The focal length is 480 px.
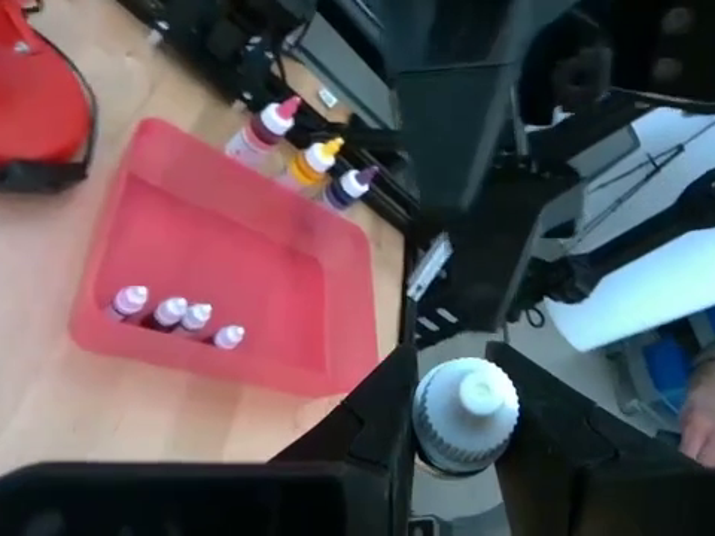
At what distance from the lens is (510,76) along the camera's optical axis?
11.5cm

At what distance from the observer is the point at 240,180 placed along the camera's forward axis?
467mm

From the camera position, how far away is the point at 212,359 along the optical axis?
37.7cm

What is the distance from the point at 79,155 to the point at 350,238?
0.856ft

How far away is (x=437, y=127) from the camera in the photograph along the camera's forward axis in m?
0.116

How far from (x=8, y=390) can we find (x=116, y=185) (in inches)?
6.18

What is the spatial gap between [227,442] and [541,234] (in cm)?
31.8

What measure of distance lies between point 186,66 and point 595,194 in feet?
9.769

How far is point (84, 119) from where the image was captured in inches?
15.94

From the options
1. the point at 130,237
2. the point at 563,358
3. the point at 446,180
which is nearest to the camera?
the point at 446,180

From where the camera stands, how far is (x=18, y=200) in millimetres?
371

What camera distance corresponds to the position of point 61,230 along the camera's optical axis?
0.383 metres

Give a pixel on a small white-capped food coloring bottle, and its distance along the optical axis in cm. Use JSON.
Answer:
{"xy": [464, 420], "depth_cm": 7.4}

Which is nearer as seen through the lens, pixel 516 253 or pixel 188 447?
pixel 516 253

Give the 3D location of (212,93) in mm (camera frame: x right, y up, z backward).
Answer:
(-165, 201, -570)

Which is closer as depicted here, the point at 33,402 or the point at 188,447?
the point at 33,402

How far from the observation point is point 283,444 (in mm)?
435

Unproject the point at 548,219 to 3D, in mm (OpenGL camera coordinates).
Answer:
(76, 19, -184)
